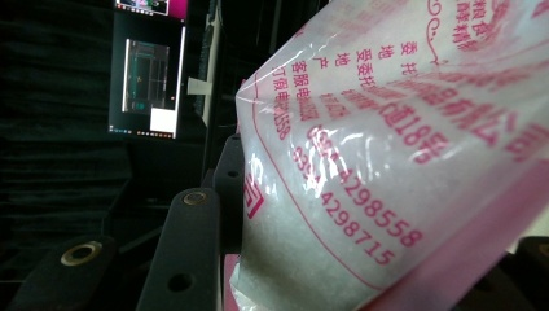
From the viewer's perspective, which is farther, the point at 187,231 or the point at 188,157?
the point at 188,157

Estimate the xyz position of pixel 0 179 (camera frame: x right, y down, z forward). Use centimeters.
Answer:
(-221.9, 19.1, 226.3)

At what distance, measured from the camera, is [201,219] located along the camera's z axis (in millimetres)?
72

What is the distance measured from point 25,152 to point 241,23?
7.109 ft

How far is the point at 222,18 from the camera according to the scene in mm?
1302

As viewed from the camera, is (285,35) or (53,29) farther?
(53,29)

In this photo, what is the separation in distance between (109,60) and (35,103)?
666 mm

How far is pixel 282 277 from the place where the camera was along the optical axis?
7.5 centimetres

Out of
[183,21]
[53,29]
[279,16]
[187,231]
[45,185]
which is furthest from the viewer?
[45,185]

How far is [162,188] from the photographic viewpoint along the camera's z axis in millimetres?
2405

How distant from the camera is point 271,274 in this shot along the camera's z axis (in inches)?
3.03

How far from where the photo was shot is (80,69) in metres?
2.22

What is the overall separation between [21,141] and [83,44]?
93.2 cm

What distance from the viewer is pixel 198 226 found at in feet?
0.23

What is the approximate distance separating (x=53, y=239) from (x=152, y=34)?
6.470 ft

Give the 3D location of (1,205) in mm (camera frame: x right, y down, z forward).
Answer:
(-2242, 408, 2299)

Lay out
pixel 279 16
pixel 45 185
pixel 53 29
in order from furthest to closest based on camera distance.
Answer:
1. pixel 45 185
2. pixel 53 29
3. pixel 279 16

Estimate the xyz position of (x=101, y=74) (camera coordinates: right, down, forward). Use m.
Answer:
(-1.400, -0.659, 2.260)

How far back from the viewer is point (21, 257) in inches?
94.53

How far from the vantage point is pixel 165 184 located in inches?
94.46

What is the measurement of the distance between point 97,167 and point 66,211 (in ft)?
1.56

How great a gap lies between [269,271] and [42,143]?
2.91 metres

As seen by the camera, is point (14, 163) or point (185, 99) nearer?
point (185, 99)
